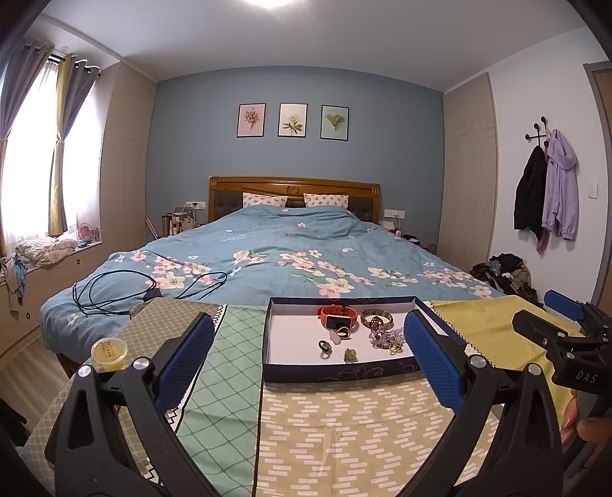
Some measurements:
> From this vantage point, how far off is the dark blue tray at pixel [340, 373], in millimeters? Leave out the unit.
257
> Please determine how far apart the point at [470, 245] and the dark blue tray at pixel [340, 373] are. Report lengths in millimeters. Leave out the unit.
2361
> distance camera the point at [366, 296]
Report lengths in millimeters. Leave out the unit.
683
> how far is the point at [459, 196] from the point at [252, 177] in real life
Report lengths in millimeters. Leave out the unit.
2258
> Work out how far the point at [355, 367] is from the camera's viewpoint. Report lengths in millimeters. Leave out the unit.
257
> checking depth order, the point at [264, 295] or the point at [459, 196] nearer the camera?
point at [264, 295]
